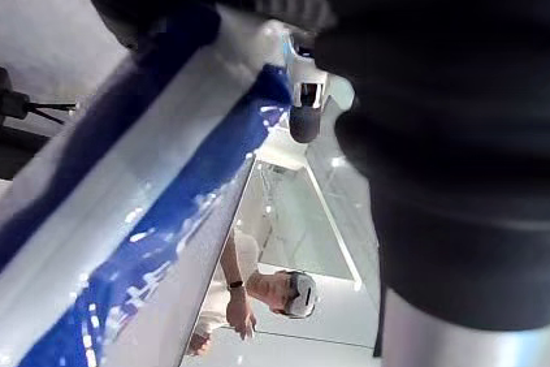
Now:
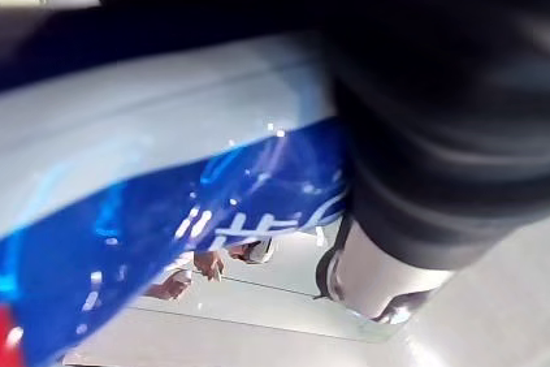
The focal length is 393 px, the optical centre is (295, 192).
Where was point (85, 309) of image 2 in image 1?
on the gripper
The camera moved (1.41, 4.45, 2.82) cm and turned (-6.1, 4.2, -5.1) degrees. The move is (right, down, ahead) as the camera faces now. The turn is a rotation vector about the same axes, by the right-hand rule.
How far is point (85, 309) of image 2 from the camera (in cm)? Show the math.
In image 1: it moves with the camera, so can't triangulate
Depth by eye ~ 6.3 cm
